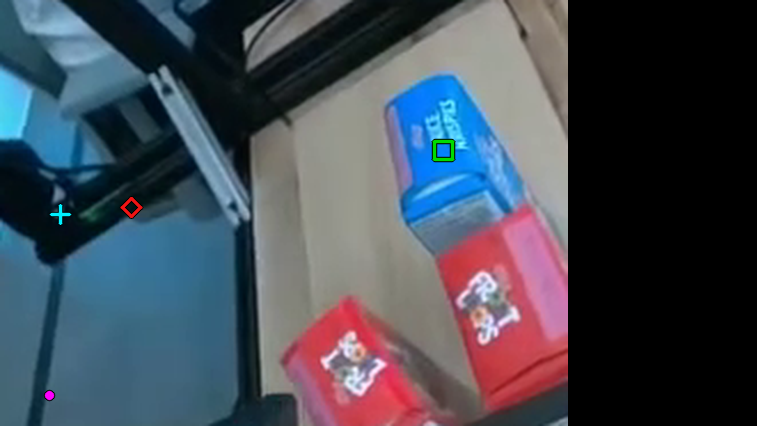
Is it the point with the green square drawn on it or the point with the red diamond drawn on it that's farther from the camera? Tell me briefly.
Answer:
The point with the red diamond drawn on it is more distant.
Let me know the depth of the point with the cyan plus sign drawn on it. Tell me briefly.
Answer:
The point with the cyan plus sign drawn on it sits about 85.7 centimeters away.
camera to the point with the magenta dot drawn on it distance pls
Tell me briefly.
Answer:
About 236.5 centimeters from the camera.
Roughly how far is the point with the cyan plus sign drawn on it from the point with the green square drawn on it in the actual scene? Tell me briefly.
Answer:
I get 62.5 centimeters.
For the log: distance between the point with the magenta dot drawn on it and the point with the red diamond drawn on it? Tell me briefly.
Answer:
Looks like 171.5 centimeters.
